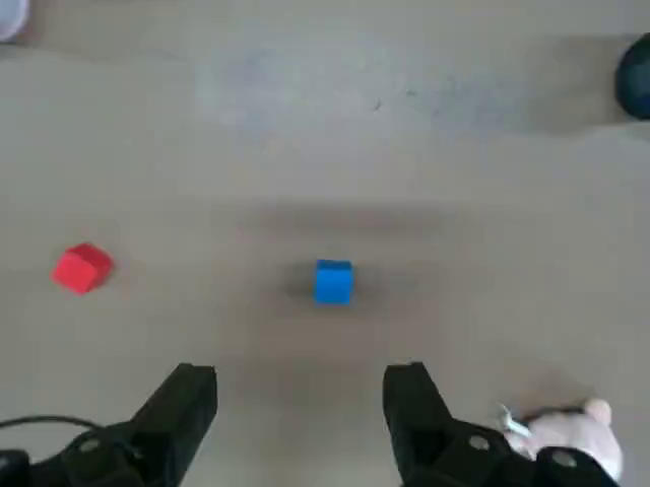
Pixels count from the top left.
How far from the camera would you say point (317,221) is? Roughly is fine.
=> 16 in
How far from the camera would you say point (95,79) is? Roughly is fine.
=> 15 in
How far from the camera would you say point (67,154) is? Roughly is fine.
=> 15 in
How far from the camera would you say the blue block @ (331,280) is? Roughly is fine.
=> 15 in
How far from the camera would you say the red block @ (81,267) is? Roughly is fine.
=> 15 in
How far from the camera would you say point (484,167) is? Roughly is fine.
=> 16 in
